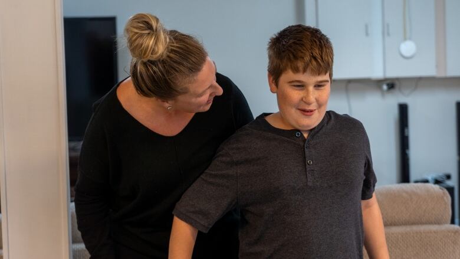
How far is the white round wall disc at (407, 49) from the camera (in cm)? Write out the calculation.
Edges: (407, 39), (407, 58)
Real span ≈ 15.8 cm
Span in pixels = 58 − 39 = 19 px
Focal length ≈ 530 px
Depth = focal length × real span ÷ span in pixels = 530 × 15.8 ÷ 19 = 440.7 cm
